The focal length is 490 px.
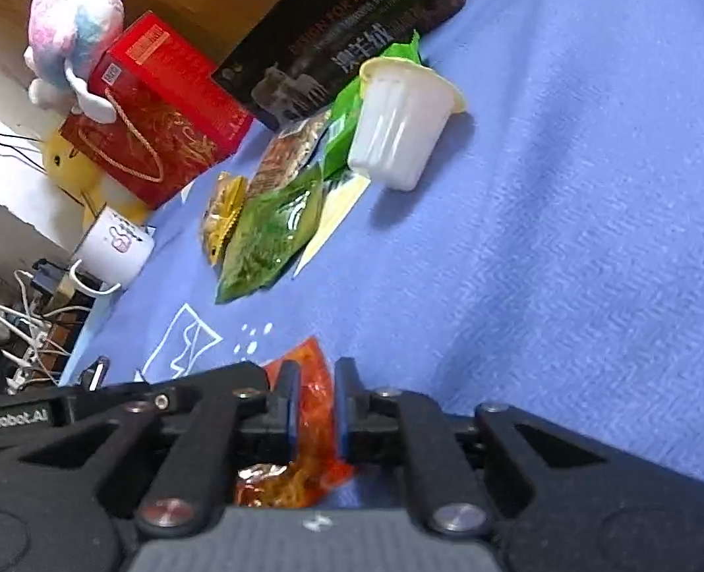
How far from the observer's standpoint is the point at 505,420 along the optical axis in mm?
85

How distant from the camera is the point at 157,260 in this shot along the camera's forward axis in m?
0.512

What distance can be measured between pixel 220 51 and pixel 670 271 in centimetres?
62.5

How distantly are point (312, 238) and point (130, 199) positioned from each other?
1.763ft

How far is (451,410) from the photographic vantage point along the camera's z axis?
12.8cm

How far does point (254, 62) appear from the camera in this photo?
35.7 centimetres

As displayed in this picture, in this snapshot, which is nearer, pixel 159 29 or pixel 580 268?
pixel 580 268

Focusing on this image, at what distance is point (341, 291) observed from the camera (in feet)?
0.673

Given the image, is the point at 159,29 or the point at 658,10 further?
the point at 159,29

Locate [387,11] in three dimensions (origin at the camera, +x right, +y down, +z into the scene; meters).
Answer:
(0.027, -0.185, 0.295)

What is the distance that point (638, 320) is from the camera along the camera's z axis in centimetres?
10.0

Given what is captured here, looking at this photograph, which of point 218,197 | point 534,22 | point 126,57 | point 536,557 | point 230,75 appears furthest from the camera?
point 126,57

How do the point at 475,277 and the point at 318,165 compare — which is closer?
the point at 475,277

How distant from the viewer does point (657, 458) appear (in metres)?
0.080

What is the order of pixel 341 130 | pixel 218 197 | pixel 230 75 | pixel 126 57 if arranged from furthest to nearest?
pixel 126 57, pixel 230 75, pixel 218 197, pixel 341 130

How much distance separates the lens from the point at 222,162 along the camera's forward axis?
0.540 m

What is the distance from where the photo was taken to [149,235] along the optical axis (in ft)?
2.042

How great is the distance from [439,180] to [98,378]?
395 mm

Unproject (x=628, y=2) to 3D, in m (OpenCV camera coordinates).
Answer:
(0.108, -0.104, 0.142)

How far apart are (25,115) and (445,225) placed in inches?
35.91

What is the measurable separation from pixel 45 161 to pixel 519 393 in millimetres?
775

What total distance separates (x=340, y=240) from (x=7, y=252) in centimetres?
102.3

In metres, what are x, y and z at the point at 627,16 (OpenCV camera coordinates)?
(0.104, -0.097, 0.140)
